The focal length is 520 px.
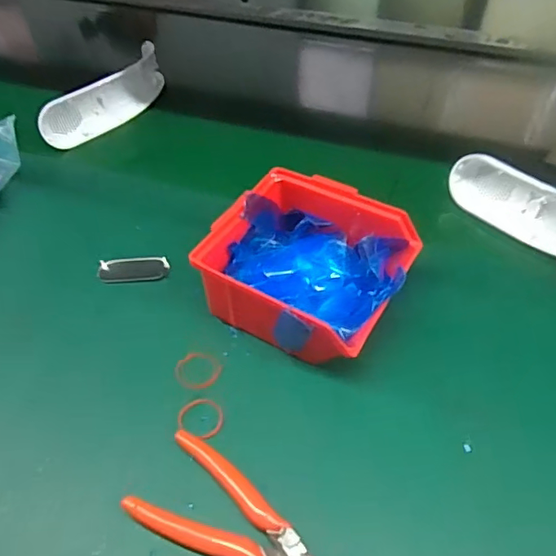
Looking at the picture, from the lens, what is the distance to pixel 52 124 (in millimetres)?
562

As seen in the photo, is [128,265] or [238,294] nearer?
[238,294]

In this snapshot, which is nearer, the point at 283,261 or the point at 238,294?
the point at 238,294

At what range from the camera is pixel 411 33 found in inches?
31.38

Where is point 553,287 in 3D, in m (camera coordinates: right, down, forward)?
(0.220, 0.008, 0.420)

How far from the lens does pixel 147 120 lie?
0.613 meters

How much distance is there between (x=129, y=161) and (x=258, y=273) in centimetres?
25.5

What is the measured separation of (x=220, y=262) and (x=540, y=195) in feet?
0.950

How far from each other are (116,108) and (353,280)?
0.376 m

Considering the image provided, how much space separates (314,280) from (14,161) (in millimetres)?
317

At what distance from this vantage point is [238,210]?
40.2 cm

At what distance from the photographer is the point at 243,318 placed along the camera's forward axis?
386 millimetres

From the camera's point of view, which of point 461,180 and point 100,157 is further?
point 100,157

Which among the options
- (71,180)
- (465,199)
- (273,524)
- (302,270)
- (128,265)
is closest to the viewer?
(273,524)

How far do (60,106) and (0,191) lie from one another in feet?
0.389

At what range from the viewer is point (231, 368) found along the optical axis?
37.8 centimetres

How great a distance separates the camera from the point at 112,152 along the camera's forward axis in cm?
58.1

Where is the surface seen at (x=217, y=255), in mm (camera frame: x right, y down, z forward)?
(-45, -17, 392)

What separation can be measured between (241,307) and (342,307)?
0.076m

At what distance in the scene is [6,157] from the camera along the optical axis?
19.60 inches

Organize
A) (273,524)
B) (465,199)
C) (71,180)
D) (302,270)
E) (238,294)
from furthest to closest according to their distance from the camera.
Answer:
(71,180) > (465,199) > (302,270) > (238,294) > (273,524)

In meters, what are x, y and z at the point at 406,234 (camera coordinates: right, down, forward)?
(0.097, -0.033, 0.398)

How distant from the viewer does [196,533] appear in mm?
302
